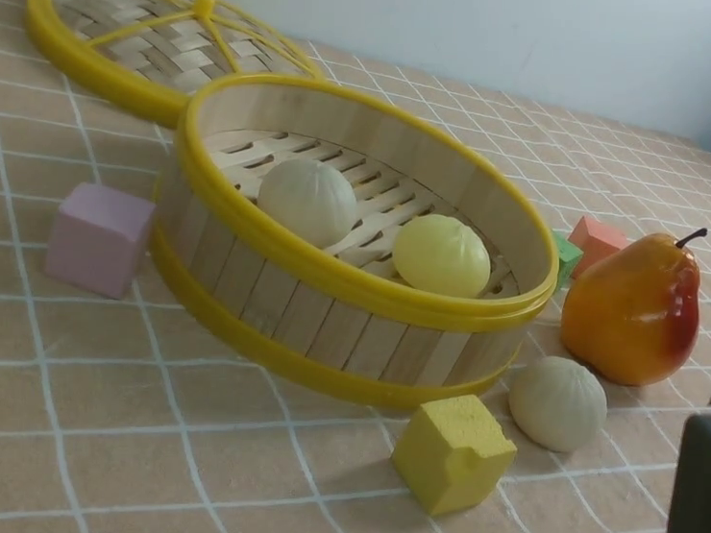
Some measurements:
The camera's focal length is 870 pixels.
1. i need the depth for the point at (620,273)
0.505 meters
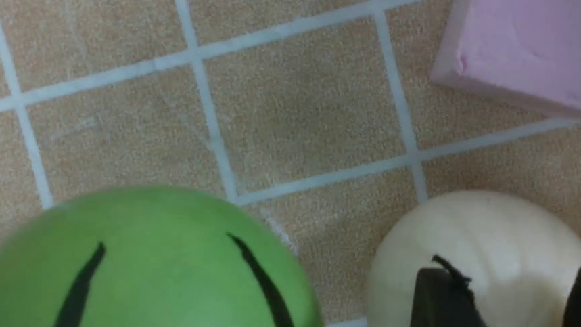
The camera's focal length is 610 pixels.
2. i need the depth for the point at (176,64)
0.158 meters
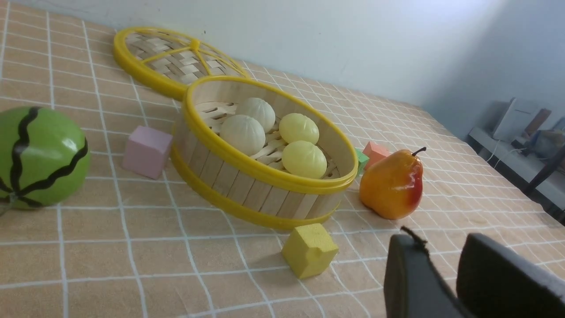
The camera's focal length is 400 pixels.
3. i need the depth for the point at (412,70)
1.064 meters
